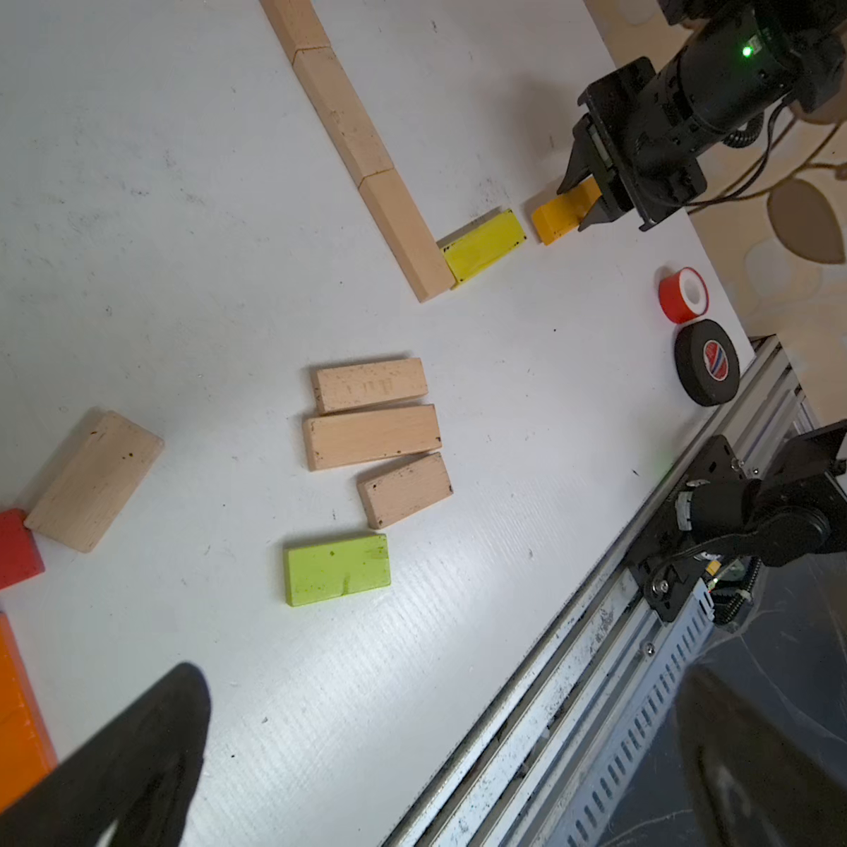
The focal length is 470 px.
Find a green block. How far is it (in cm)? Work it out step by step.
Pixel: (339, 569)
Edge pixels: (287, 578), (388, 561)
Apparent size = sqrt((388 - 287)^2 + (578 - 561)^2) = 102 px
Physical size: about 5.8 cm
Distance = focal length * physical size / apparent size = 470 * 5.8 / 102 = 26.7 cm
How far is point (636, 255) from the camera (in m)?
0.50
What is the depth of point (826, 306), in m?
0.57
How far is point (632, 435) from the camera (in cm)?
44.1
